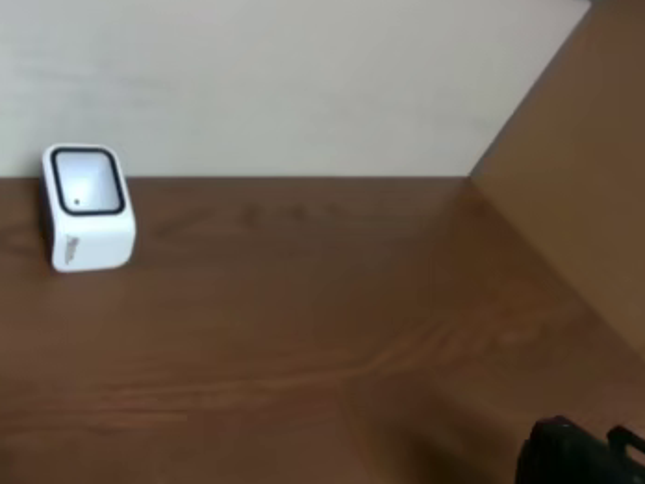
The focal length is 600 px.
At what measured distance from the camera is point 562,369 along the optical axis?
2.897 ft

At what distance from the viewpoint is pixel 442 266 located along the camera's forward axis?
942 millimetres

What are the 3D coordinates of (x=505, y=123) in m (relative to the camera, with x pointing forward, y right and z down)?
(1.125, 0.314, -0.209)

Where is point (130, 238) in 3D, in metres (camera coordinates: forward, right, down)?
(0.620, -0.205, -0.004)

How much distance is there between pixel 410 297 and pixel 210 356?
1.084 feet

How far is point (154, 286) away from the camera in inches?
25.39

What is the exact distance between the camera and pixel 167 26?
63.8cm

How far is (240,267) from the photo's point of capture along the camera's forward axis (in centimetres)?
73.1

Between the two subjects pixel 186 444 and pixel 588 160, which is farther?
pixel 588 160

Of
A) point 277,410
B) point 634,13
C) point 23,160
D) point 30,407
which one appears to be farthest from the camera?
point 634,13

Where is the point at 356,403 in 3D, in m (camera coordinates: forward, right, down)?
(0.663, 0.034, 0.174)

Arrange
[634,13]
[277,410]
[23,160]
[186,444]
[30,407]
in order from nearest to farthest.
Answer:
1. [30,407]
2. [186,444]
3. [277,410]
4. [23,160]
5. [634,13]

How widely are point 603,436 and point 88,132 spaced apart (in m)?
0.734

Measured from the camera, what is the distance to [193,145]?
2.564 ft

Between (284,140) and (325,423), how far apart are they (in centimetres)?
41.6

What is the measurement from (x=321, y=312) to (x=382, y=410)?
13.6 cm

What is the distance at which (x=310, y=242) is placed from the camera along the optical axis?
2.736ft

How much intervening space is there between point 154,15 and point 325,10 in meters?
0.217

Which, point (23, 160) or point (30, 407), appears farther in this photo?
point (23, 160)

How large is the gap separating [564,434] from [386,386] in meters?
0.629

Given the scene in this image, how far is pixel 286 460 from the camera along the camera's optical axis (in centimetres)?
56.9

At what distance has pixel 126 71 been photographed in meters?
0.650

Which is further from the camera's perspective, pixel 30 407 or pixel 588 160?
pixel 588 160
